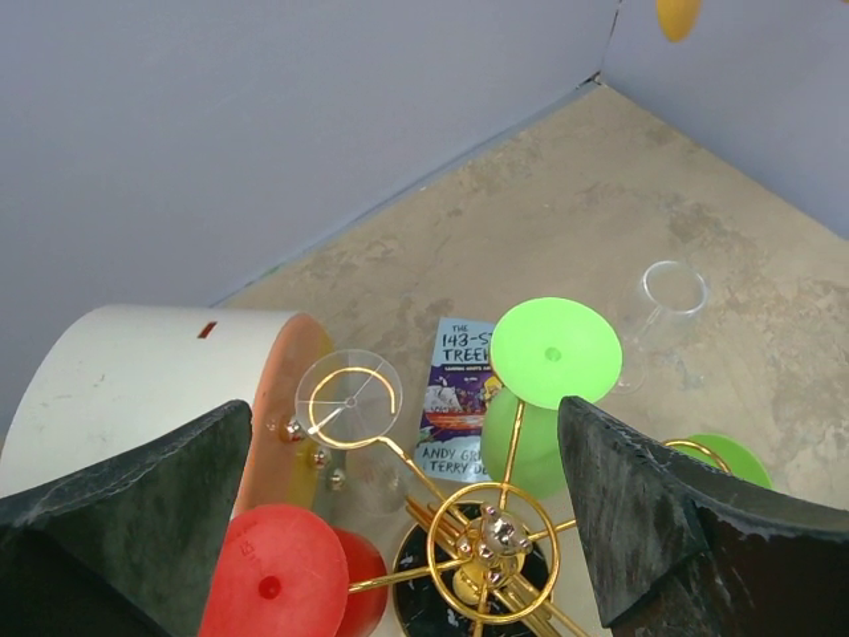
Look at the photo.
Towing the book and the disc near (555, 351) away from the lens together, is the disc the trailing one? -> Yes.
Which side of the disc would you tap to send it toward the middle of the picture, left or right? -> Right.
